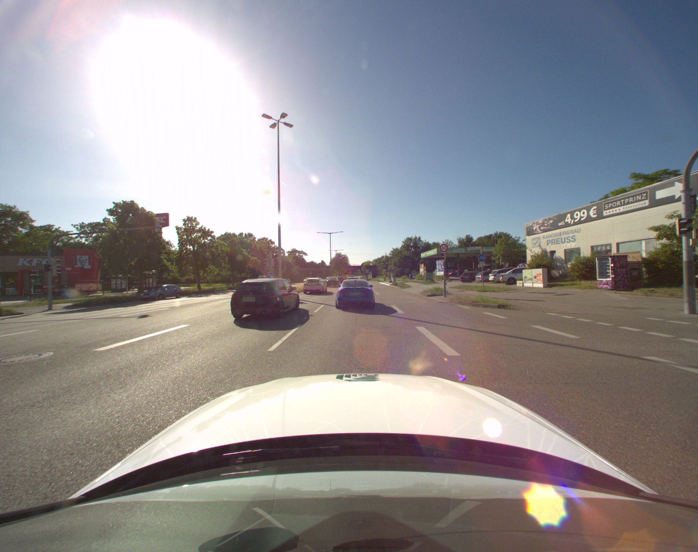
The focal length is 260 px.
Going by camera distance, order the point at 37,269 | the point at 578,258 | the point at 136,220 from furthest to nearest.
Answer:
the point at 37,269 → the point at 136,220 → the point at 578,258

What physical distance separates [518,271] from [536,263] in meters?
2.02

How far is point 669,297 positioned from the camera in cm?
1234

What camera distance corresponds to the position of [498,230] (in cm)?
7643

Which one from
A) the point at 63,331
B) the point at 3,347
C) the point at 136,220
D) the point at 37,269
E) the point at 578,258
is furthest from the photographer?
the point at 37,269

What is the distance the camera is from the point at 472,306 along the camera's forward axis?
1290 cm

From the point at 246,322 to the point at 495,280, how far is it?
2584cm

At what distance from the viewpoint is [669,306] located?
34.6 feet

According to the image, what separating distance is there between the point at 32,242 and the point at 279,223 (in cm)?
6478

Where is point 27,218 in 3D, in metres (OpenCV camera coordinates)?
(-60.87, -10.20, 48.75)

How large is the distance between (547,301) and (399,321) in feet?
30.1

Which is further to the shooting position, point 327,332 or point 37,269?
point 37,269

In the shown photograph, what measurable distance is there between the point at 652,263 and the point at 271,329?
65.8ft

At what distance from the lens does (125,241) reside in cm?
3192

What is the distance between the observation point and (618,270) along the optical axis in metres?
14.9

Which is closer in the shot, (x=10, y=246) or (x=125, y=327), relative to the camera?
(x=125, y=327)

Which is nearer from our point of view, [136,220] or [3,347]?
[3,347]

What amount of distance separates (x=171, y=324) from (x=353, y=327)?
6291mm

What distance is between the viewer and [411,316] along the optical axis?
9.98m

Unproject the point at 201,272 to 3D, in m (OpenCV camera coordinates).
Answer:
(-26.57, -0.26, 45.38)

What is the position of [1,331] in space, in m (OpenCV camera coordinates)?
(-12.40, 1.98, 9.18)

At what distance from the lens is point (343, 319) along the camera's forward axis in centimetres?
942

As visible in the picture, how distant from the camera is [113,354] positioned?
17.6 feet
